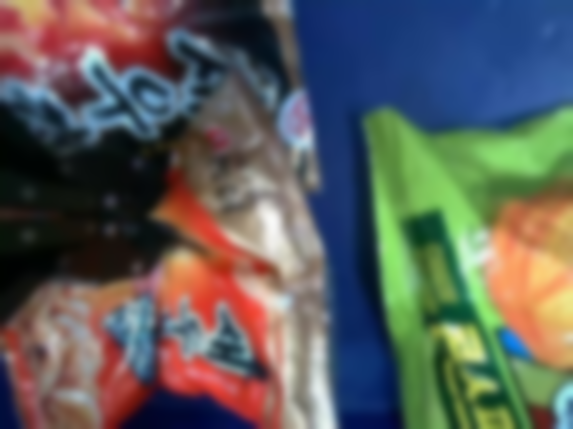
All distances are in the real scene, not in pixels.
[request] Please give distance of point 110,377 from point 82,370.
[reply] around 0.4 inches
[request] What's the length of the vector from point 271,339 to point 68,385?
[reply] around 3.2 inches
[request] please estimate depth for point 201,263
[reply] around 5.1 inches
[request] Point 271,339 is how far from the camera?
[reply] around 4.6 inches
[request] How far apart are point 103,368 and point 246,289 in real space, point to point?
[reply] around 2.7 inches
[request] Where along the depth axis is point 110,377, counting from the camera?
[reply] around 5.3 inches
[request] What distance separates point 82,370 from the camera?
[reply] around 5.2 inches
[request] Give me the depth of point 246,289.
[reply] around 4.7 inches
